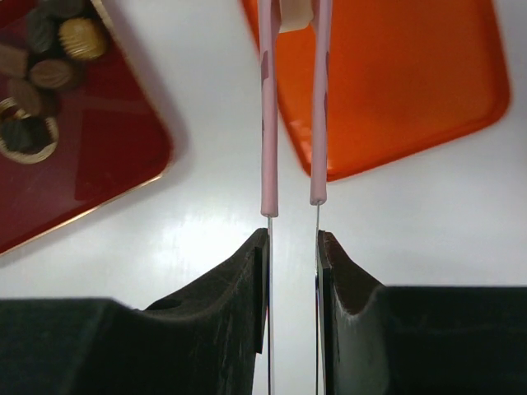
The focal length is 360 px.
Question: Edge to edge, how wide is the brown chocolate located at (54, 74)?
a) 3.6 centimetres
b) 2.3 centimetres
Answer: b) 2.3 centimetres

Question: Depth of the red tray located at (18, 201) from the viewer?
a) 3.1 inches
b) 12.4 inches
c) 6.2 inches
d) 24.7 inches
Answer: b) 12.4 inches

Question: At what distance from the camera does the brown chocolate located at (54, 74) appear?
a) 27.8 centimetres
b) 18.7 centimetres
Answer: a) 27.8 centimetres

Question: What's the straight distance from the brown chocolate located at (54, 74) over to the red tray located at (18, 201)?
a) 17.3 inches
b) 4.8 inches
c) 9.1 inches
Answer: b) 4.8 inches

